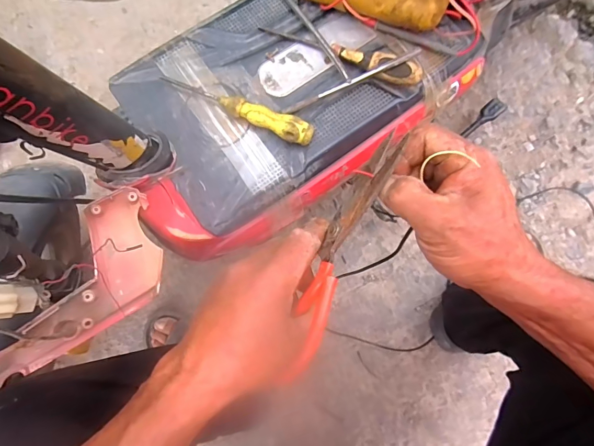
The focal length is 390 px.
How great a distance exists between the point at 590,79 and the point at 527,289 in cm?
97.2

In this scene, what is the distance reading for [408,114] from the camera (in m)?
0.53

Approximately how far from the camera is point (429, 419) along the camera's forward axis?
0.78m

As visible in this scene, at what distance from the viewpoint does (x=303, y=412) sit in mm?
745

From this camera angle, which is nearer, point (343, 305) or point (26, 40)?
point (343, 305)

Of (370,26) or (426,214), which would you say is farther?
(370,26)

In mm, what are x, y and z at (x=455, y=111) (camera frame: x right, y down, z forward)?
(362, -256, 931)

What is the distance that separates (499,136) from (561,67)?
227mm

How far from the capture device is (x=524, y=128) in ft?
3.04

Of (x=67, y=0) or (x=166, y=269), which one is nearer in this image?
(x=166, y=269)

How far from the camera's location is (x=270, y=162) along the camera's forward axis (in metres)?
0.48

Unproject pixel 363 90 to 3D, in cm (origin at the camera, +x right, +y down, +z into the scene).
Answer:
(8.5, -17.2, 51.6)

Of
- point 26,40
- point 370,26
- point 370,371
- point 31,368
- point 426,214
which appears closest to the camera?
point 426,214

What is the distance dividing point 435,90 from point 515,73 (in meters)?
0.55

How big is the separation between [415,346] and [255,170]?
1.736ft

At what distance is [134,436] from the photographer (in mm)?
247

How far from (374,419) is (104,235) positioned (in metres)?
0.62

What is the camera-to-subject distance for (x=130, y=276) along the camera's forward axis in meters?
0.46

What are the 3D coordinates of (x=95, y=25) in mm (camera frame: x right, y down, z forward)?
(-488, -478, 903)

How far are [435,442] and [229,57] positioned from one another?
772 millimetres

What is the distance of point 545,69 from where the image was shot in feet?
3.11

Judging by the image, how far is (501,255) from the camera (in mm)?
251

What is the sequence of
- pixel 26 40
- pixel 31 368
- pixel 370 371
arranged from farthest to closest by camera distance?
pixel 26 40 → pixel 370 371 → pixel 31 368
